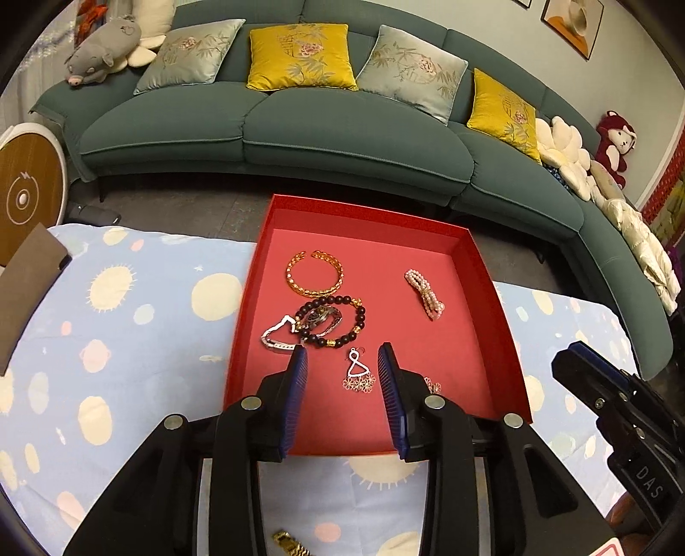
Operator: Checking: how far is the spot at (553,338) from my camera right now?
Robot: The spot at (553,338) sits about 29.5 cm away.
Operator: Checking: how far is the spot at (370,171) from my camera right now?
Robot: The spot at (370,171) sits about 70.7 cm away.
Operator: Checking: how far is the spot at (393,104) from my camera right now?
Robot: The spot at (393,104) sits about 79.2 cm away.
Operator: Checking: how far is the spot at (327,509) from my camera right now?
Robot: The spot at (327,509) sits about 14.6 cm away.
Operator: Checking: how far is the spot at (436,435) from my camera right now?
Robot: The spot at (436,435) sits about 6.7 cm away.
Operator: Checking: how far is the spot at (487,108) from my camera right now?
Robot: The spot at (487,108) sits about 84.7 cm away.
